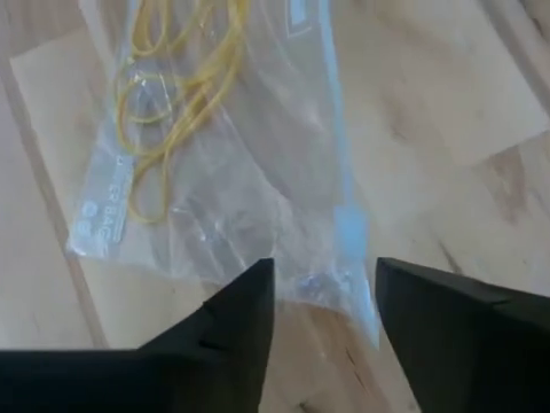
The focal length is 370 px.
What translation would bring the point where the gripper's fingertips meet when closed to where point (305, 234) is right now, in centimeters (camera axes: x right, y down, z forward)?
(-0.1, -0.7, 5.5)

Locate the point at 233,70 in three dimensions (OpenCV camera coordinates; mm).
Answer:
(-20, -65, 179)

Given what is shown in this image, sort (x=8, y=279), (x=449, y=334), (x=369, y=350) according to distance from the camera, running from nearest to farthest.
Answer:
1. (x=449, y=334)
2. (x=369, y=350)
3. (x=8, y=279)

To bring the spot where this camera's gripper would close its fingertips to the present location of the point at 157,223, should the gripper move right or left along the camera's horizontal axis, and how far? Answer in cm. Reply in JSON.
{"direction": "left", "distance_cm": 6.8}

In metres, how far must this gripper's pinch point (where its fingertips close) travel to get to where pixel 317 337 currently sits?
0.061

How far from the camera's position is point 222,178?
172mm

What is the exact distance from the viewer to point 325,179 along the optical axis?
167 millimetres

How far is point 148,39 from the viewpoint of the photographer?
0.611 feet

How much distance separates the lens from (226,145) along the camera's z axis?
17.4 cm

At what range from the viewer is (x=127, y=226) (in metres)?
0.173

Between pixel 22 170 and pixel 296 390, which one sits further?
pixel 22 170

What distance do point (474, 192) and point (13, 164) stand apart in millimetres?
216

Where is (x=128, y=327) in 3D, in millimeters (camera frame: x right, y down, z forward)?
(-64, 54, 166)

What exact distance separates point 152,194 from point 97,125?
0.045 meters

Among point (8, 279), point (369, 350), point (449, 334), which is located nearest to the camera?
point (449, 334)

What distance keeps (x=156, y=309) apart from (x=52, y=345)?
5.0cm

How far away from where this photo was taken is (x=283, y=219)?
16.6cm

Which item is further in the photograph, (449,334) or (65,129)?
(65,129)

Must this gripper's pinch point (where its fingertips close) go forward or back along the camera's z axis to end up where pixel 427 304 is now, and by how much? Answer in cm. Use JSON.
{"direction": "back", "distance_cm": 3.2}

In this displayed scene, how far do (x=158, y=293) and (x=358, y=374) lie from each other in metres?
0.093

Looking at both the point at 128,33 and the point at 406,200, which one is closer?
the point at 406,200

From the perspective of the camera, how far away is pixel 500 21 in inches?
6.64

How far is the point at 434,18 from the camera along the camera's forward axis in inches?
6.78

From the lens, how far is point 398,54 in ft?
0.563

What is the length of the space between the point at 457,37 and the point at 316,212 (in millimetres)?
106

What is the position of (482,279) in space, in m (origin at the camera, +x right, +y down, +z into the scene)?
(0.088, 0.031, 0.152)
